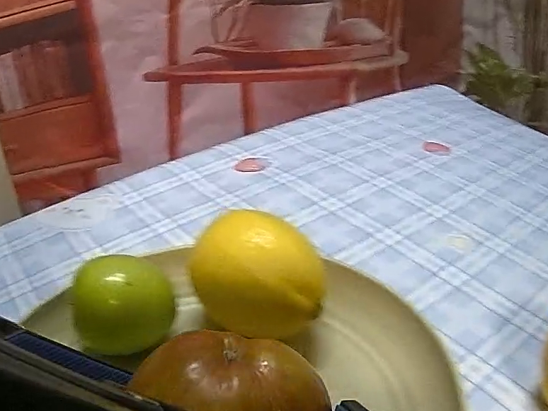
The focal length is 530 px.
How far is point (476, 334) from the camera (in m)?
0.235
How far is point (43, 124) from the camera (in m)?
0.827
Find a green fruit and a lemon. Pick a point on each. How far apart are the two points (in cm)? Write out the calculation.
Green fruit: at (122, 296), depth ≈ 21.7 cm
Lemon: at (255, 271), depth ≈ 20.7 cm
Offset across the image ≈ 5.6 cm
Depth offset = 21.7 - 20.7 = 1.0 cm
Straight-line distance = sqrt(offset across the image^2 + depth offset^2) = sqrt(5.6^2 + 1.0^2) = 5.7 cm
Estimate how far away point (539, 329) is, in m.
0.231
